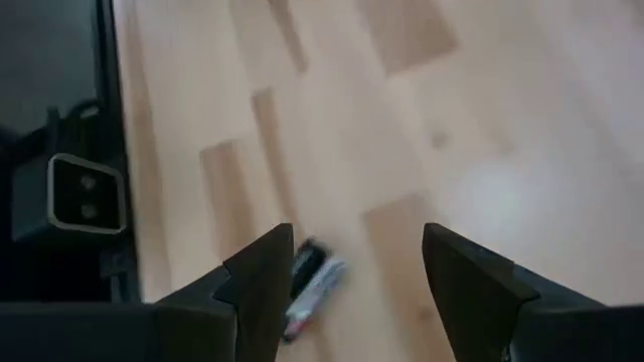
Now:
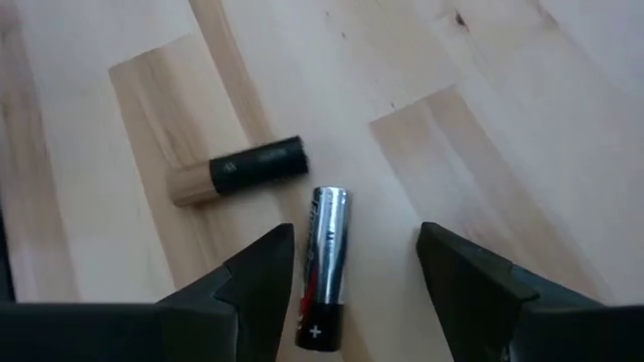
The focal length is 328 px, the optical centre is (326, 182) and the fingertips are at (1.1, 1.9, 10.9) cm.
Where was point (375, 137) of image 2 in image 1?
[364, 224]
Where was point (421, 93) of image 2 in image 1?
[401, 192]
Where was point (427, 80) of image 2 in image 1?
[407, 184]
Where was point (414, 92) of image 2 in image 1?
[395, 189]
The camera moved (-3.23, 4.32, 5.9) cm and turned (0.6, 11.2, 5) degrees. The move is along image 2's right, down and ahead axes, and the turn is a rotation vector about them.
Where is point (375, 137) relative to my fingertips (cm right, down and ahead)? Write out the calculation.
Match in image 1: (364, 224)
Lens distortion: small
With the camera's turn undone = (364, 224) rotated by (-0.6, -11.2, -5) degrees = (303, 227)
Shift in y = 227 - 137 = 90 px
Pixels from centre = 227 - 182 = 45 px
Depth = (focal length * move down - pixels from centre * move ahead) / shift = (328 * 4.32 - 45 * 5.9) / 90 = (1416.96 - 265.5) / 90 = 1151.46 / 90 = 12.8 cm
Right of the camera = (x - centre x) * depth / focal length = (375 - 326) * 12.8 / 328 = 1.9 cm
Down from the camera = (y - centre y) * depth / focal length = (137 - 182) * 12.8 / 328 = -1.8 cm
From the fingertips = (right, down, depth) - fingertips = (1.9, -1.8, 12.8) - (1.1, 1.9, 10.9) = (0.8, -3.7, 1.9) cm
Between the fingers? no
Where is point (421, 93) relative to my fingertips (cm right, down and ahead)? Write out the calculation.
Match in image 1: (401, 192)
Lens distortion: small
With the camera's turn undone = (401, 192) rotated by (-0.6, -11.2, -5) degrees = (336, 191)
Shift in y = 191 - 93 = 98 px
Pixels from centre = 191 - 182 = 9 px
Depth = (focal length * move down - pixels from centre * move ahead) / shift = (328 * 4.32 - 9 * 5.9) / 98 = (1416.96 - 53.1) / 98 = 1363.86 / 98 = 13.9 cm
Right of the camera = (x - centre x) * depth / focal length = (421 - 326) * 13.9 / 328 = 4.0 cm
Down from the camera = (y - centre y) * depth / focal length = (93 - 182) * 13.9 / 328 = -3.8 cm
From the fingertips = (right, down, depth) - fingertips = (4.0, -3.8, 13.9) - (1.1, 1.9, 10.9) = (2.9, -5.7, 3.0) cm
Between the fingers? no
